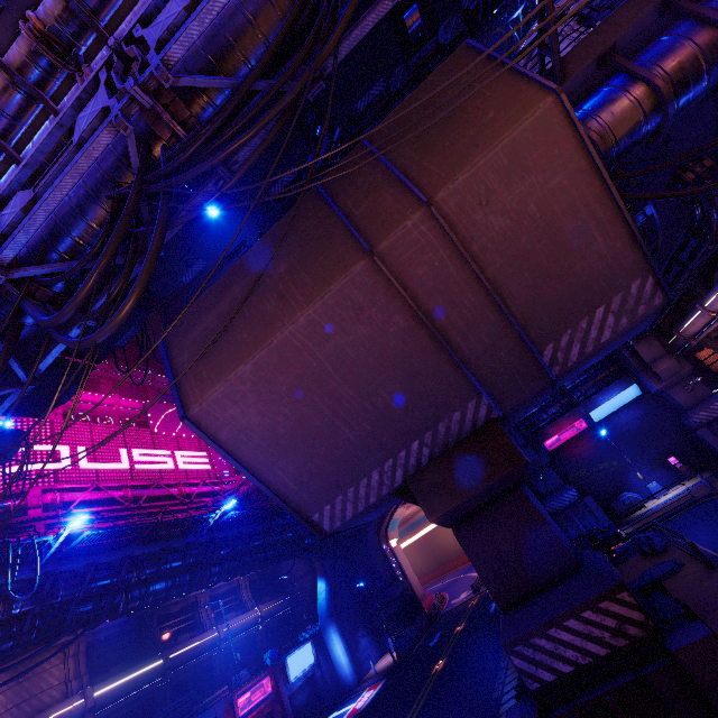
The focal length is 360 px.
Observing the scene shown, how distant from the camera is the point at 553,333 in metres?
7.92

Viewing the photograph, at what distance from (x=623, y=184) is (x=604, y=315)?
9.59 meters

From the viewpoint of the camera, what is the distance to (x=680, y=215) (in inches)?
760

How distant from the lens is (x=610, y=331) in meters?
7.93

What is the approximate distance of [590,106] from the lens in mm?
8141

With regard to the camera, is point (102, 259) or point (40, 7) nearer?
point (102, 259)

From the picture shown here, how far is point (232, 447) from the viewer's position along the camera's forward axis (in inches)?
345

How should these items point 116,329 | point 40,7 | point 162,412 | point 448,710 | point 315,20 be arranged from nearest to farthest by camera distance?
point 116,329 → point 315,20 → point 40,7 → point 448,710 → point 162,412

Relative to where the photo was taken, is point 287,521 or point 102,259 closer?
point 102,259

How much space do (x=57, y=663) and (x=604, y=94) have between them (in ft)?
122

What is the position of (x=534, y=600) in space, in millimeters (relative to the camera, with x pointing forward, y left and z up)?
(7602, -3718, -5119)

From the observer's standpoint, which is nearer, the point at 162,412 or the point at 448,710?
the point at 448,710

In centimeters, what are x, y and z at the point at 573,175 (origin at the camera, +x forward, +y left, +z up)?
(684, -410, 350)

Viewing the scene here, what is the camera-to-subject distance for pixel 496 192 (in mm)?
6922

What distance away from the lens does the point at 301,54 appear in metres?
6.07

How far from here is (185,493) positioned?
33562 millimetres

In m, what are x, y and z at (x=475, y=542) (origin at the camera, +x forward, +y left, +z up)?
(8.45, -2.73, -4.32)

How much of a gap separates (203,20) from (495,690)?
77.5 ft

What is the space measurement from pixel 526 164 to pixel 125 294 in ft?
48.3

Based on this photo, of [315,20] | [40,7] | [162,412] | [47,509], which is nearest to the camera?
[315,20]

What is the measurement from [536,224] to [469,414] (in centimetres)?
434

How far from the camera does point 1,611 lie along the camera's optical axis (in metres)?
13.1

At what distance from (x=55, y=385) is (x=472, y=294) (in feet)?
60.1
